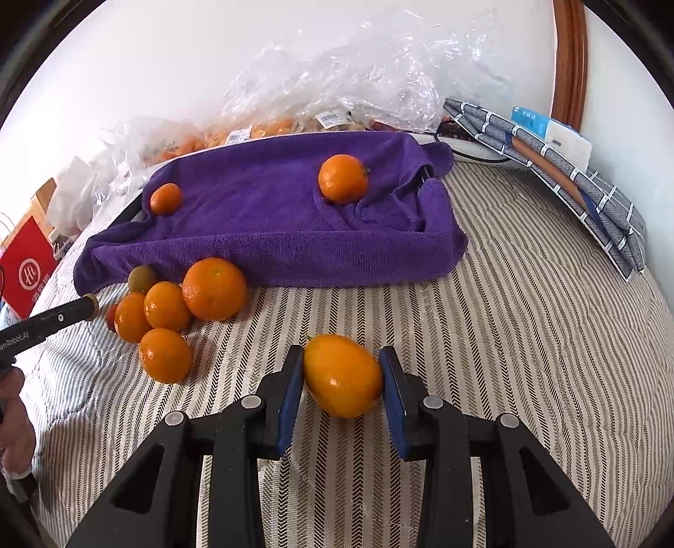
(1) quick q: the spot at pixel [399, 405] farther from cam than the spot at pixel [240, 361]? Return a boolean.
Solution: false
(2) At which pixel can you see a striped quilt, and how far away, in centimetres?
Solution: [527, 337], 12.6 cm
